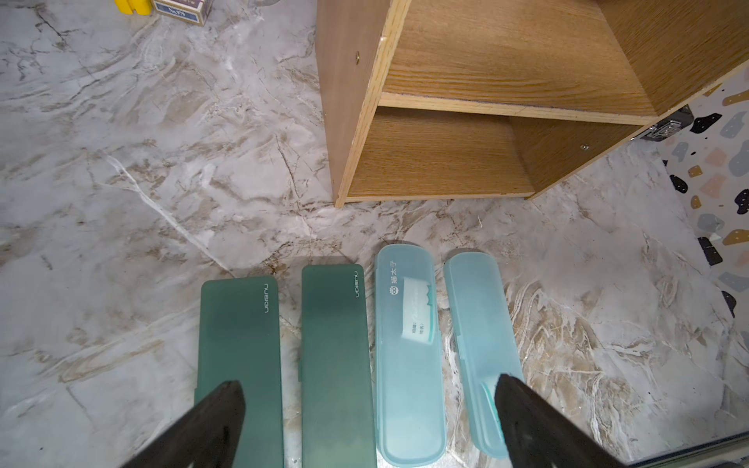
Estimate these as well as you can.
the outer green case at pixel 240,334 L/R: Left
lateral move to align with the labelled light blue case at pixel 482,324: Right 5 inches
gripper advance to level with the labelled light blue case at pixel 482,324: 7 inches
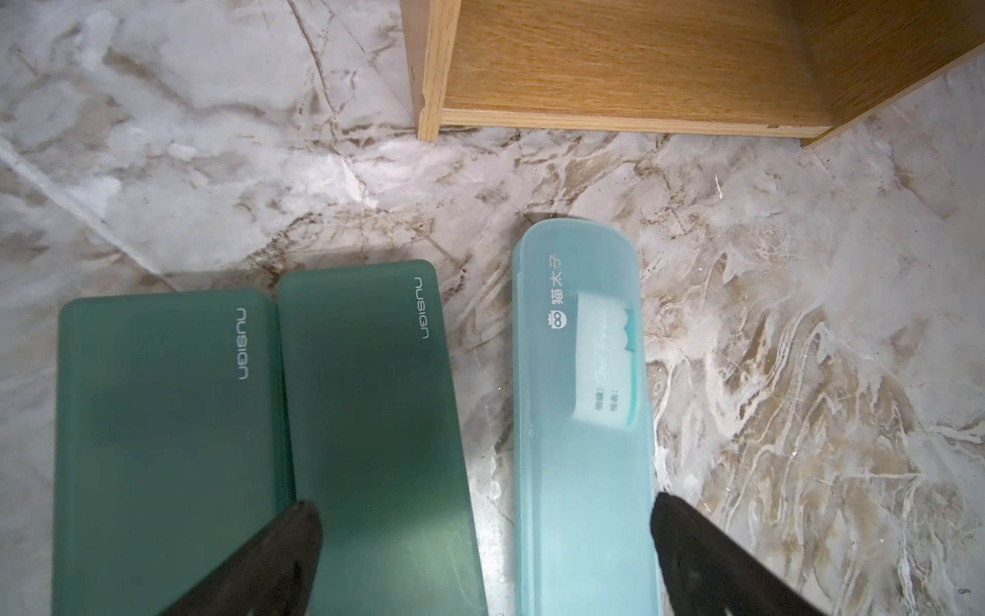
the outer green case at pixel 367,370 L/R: Left
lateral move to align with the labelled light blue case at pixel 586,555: Right 2 inches
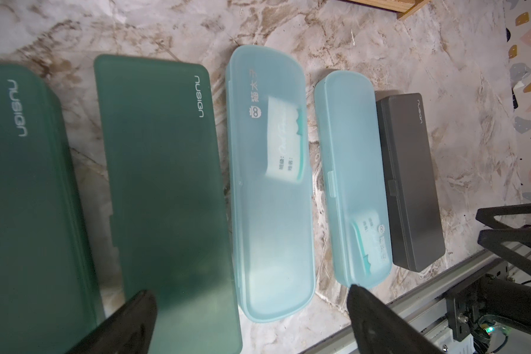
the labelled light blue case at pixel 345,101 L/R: Right
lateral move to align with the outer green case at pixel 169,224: Left 2 inches
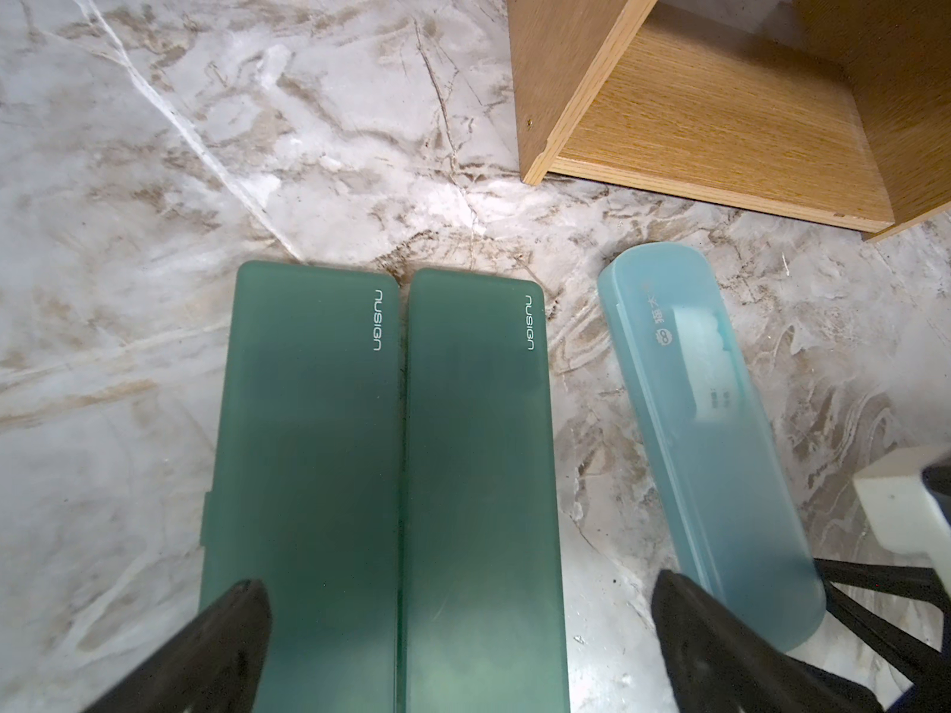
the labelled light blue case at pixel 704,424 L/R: Right
